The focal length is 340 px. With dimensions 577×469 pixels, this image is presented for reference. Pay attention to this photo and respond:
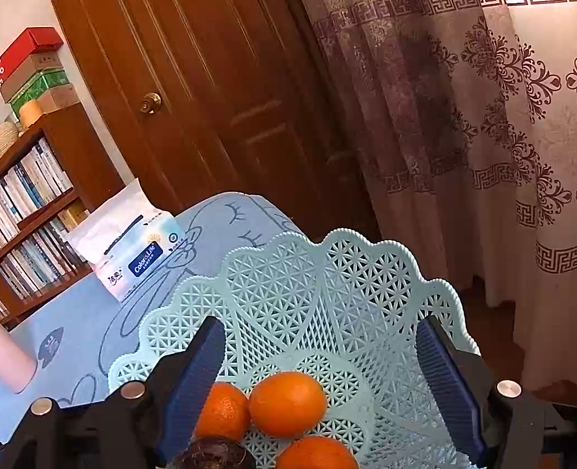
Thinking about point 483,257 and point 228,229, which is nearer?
point 228,229

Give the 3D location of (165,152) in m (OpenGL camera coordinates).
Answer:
(-0.436, 0.284, -1.117)

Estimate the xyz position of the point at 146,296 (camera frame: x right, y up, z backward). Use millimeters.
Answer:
(-160, -69, -356)

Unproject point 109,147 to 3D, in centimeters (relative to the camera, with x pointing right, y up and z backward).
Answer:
(-65.5, 31.1, -108.8)

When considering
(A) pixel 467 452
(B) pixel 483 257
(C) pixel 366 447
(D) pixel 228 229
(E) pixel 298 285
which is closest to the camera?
(A) pixel 467 452

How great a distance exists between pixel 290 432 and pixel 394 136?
683mm

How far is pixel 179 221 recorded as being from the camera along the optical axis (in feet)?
1.575

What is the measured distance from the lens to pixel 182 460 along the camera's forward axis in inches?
5.53

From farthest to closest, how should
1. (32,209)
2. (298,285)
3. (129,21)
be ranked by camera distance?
(32,209) > (129,21) > (298,285)

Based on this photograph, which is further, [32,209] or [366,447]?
[32,209]

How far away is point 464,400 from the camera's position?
67mm

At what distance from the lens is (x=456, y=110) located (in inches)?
24.05

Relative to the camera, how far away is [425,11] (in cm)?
51.9

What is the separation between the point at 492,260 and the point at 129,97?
4.018ft

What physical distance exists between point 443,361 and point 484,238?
2.561 ft

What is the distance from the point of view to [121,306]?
1.201 ft

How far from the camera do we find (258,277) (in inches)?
9.32

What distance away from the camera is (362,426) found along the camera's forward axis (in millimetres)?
156

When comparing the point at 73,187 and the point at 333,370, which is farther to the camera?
the point at 73,187

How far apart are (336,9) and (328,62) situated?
19.1 centimetres

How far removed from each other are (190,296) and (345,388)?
4.91 inches

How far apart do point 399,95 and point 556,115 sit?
0.375 metres

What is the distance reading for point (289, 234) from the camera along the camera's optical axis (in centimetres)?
22.4
